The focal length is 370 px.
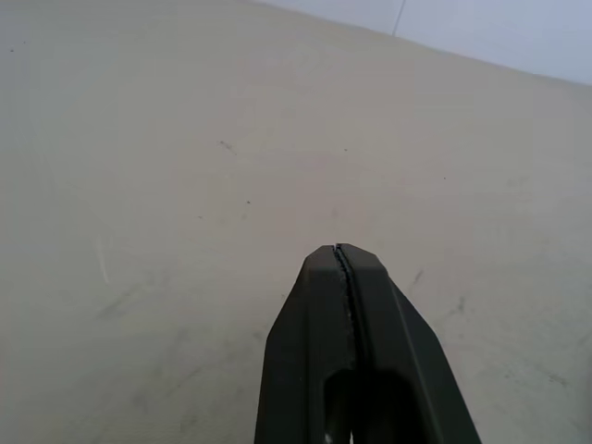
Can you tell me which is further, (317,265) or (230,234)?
(230,234)

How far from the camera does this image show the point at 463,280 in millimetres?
174

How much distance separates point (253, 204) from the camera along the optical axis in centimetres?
18.6

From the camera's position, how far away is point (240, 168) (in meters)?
0.207

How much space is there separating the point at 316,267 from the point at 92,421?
79 mm

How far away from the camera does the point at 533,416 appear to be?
0.129 m

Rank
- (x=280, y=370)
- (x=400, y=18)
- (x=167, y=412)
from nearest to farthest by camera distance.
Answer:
(x=280, y=370)
(x=167, y=412)
(x=400, y=18)

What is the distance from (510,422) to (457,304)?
5.0 cm

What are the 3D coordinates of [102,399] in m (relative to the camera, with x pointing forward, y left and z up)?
(0.104, 0.056, -0.051)

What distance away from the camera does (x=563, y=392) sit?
0.139 meters

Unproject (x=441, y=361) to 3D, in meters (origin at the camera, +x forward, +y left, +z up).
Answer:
(0.062, -0.025, -0.024)

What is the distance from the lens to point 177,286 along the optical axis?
0.455 feet

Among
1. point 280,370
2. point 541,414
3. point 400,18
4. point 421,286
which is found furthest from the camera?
point 400,18

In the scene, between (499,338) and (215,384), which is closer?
(215,384)

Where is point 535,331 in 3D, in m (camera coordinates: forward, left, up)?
(0.160, -0.106, -0.048)

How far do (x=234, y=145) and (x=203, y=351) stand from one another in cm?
13.7

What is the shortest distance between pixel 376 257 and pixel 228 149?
0.159m

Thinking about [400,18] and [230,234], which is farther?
[400,18]

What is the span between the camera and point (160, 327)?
125 mm

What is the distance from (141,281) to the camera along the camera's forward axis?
5.45 inches

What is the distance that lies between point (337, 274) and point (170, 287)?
8.6cm

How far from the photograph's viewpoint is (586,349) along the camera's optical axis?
0.516 feet

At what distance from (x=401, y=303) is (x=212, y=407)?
0.073 metres
